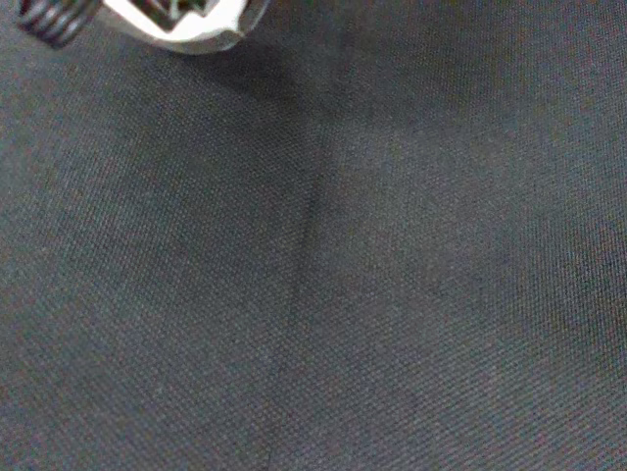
The camera's distance to pixel [486, 86] is greater than its distance to pixel [567, 341] by 25 millimetres.
From the lens, pixel [154, 110] is about 117 millimetres away.
Relative to the camera, pixel [270, 62] sits at a depth of 126 millimetres.
The picture puts pixel [434, 157] at a depth of 119 millimetres.
In the real scene, pixel [434, 157] and pixel [378, 339] are separated by 40 millimetres, point to point.
Seen from the camera, pixel [402, 356] lies at a depth of 99 millimetres.
The estimated depth of pixel [378, 339] from the camera is 100 millimetres.
